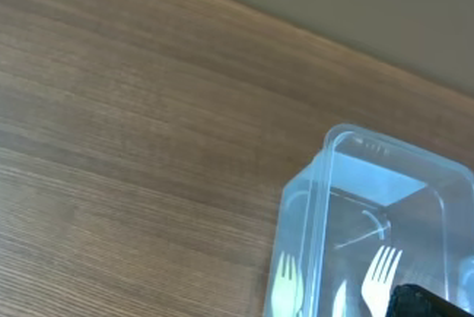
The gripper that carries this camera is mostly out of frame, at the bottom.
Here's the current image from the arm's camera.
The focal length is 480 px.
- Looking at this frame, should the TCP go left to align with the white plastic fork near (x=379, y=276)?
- no
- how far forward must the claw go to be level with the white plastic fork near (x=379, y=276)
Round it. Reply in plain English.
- Looking down the gripper's axis, the fingertips are behind the white plastic fork near (x=379, y=276) by 26 centimeters.
